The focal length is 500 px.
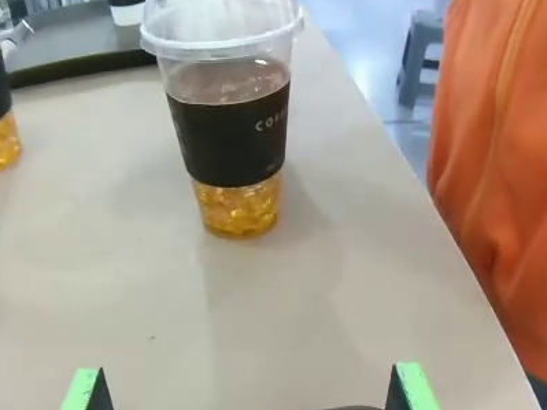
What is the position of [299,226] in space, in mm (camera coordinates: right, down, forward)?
(18, 15, 349)

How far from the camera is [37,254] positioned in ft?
1.101

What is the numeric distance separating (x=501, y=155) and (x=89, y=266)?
308mm

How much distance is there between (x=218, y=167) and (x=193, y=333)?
99 mm

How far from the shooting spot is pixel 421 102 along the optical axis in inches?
92.89

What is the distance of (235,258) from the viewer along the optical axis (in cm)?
32.6

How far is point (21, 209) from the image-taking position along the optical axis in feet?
1.242

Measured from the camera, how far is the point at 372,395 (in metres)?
0.244

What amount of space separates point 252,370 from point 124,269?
11.9cm

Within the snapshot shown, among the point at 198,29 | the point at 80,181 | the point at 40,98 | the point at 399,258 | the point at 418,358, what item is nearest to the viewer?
the point at 198,29

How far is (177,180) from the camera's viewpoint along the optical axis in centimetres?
39.7

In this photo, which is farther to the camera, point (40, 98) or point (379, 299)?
point (40, 98)

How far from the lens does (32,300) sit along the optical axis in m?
0.300

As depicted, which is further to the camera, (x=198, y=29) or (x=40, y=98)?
(x=40, y=98)

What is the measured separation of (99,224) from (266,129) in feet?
0.519

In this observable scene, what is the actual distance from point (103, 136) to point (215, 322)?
258 millimetres

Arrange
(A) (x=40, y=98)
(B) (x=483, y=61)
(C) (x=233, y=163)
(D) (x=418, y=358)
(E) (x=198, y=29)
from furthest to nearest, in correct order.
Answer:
1. (A) (x=40, y=98)
2. (B) (x=483, y=61)
3. (C) (x=233, y=163)
4. (D) (x=418, y=358)
5. (E) (x=198, y=29)

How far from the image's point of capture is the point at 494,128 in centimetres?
35.0

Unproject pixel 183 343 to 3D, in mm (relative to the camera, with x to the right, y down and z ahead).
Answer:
(-52, 79, 274)

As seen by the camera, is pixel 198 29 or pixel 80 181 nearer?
pixel 198 29

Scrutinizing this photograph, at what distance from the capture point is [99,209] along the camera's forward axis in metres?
0.373

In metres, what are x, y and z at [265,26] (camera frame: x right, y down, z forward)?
(-0.004, -0.091, 0.243)

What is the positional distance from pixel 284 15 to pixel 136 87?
339 millimetres
